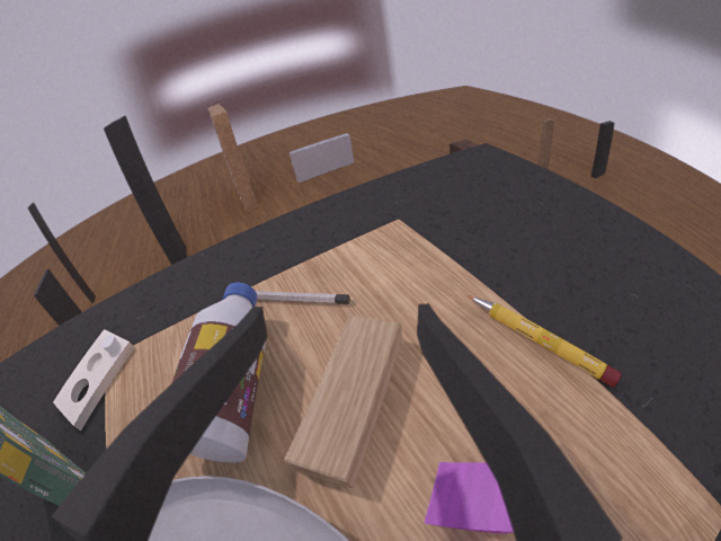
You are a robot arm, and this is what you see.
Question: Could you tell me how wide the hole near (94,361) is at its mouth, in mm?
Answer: 26

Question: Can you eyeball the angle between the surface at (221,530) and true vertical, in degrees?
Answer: 90

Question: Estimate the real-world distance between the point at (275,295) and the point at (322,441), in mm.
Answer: 161

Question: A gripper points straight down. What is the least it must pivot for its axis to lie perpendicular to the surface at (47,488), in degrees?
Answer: 90

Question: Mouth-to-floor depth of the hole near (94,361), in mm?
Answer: 7

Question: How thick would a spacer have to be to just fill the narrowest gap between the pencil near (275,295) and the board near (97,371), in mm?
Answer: 131

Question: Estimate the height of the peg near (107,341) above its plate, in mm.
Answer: 11

